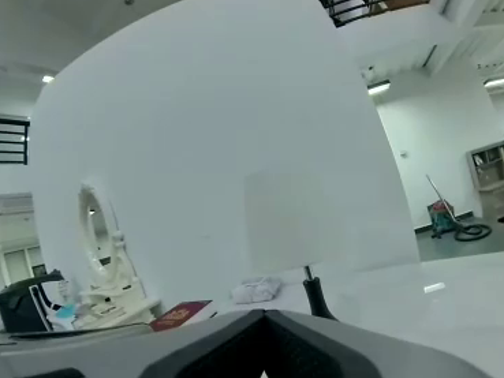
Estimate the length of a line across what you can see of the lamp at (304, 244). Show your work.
Actual span ≈ 15.9 cm
Edge pixels: (249, 244), (343, 244)
Span in pixels = 343 - 249 = 94 px
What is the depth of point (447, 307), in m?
0.314
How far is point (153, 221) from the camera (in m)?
1.000
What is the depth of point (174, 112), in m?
0.875
